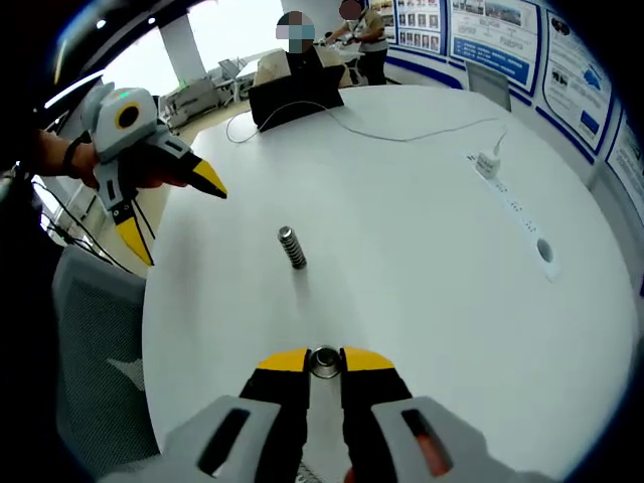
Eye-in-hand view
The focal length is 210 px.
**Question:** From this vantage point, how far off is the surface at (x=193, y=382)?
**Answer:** 16.3 centimeters.

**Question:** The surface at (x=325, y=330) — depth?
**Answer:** 18.7 centimeters.

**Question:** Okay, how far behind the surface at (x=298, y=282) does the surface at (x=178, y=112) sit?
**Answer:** 258.0 centimeters.

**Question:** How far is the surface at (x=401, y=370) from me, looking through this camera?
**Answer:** 15.8 centimeters.

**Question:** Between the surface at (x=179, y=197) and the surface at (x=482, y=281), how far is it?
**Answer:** 50.5 centimeters.

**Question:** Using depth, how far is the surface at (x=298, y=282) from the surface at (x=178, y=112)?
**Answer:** 479.9 centimeters.

